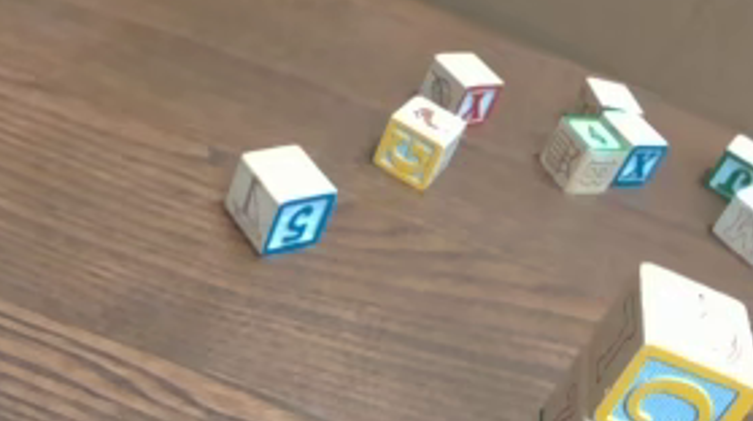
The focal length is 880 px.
Ignore everything else; how wide is the pale J-printed cube seen at (282, 198) in m?
Somewhere near 0.047 m.
